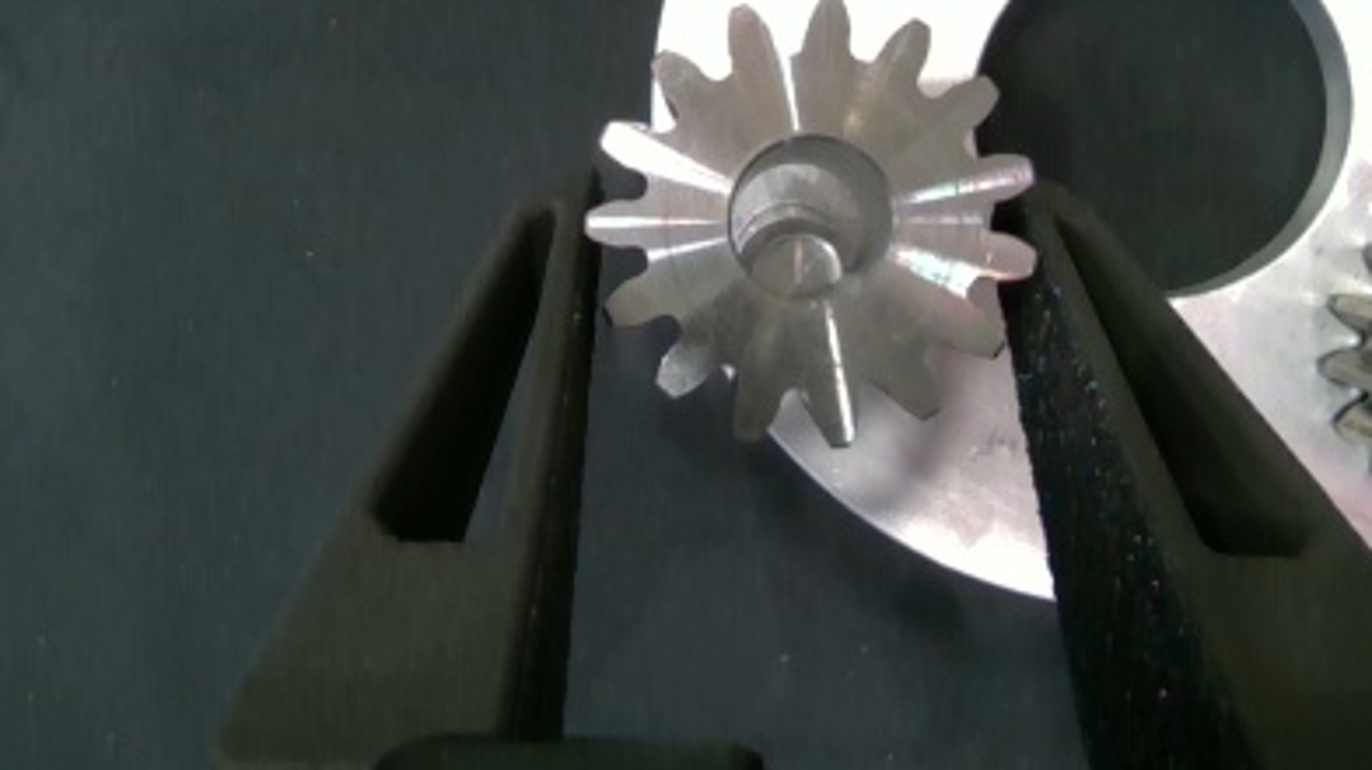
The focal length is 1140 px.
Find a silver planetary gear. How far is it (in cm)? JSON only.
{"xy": [827, 260], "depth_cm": 10.5}
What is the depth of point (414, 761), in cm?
6.1
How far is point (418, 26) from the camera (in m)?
0.165
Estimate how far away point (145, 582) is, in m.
0.173
